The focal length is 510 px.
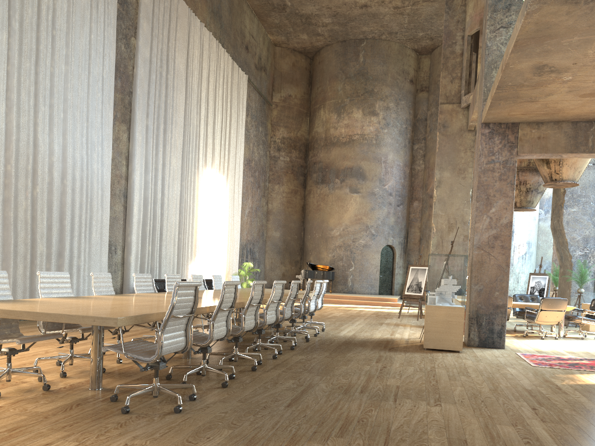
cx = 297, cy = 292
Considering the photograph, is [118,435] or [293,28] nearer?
[118,435]

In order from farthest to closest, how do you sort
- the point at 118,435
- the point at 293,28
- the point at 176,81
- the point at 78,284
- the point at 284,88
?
the point at 284,88 > the point at 293,28 > the point at 176,81 > the point at 78,284 > the point at 118,435

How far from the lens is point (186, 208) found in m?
15.2

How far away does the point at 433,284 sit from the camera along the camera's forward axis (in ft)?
172

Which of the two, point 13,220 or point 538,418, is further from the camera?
point 13,220

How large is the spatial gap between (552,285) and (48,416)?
18.5 meters

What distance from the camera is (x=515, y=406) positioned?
471 cm

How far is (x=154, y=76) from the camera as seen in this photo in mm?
13083

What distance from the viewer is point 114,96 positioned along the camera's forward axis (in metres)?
11.8

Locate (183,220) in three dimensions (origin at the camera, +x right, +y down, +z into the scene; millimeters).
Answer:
(-3384, -2135, 15210)

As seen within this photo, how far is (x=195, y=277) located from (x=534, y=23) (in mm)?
5986

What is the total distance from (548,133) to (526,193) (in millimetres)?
9071

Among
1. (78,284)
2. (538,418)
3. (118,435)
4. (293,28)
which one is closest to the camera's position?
(118,435)

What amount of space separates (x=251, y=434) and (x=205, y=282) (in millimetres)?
11934

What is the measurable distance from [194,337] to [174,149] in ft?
35.0

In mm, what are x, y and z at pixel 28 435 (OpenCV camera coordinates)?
(-1732, 925, 3284)

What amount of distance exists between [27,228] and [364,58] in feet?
58.6

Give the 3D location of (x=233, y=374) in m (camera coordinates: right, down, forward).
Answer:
(-0.66, 0.85, 5.28)

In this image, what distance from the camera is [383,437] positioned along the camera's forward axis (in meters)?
3.60

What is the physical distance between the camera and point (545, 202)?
74.3 feet

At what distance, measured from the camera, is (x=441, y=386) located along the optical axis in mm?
5434

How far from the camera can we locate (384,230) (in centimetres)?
2287
